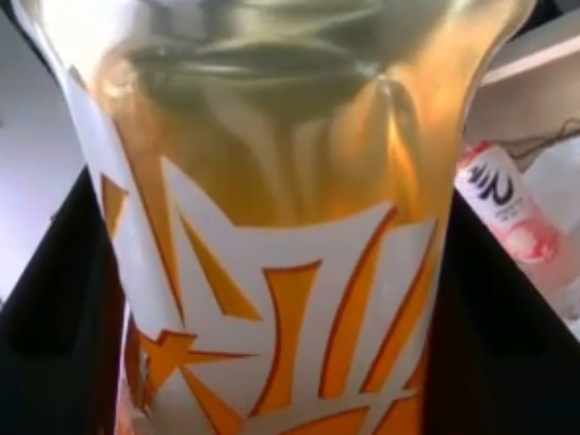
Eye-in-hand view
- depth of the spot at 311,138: 0.074 metres
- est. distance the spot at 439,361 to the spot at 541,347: 0.014 metres
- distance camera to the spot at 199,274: 0.079 metres
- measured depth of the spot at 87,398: 0.076 metres
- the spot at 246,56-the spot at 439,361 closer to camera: the spot at 246,56
